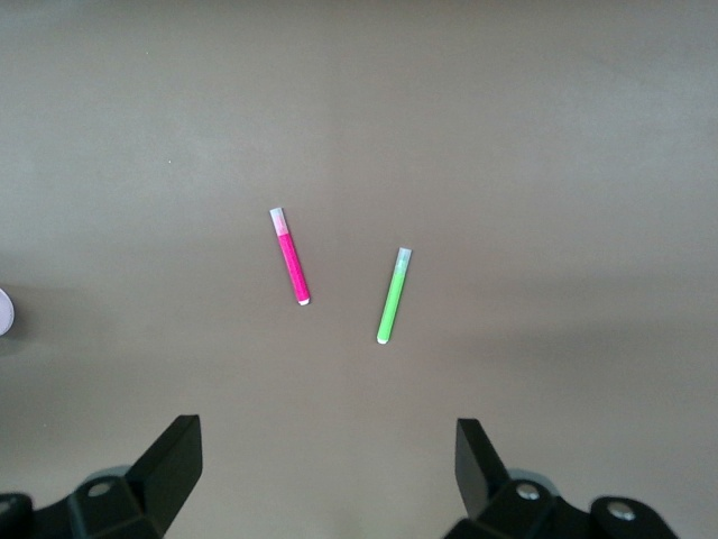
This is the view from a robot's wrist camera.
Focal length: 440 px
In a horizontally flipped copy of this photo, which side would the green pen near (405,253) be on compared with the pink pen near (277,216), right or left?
Left.
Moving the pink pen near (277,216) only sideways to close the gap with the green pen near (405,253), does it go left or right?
Right.
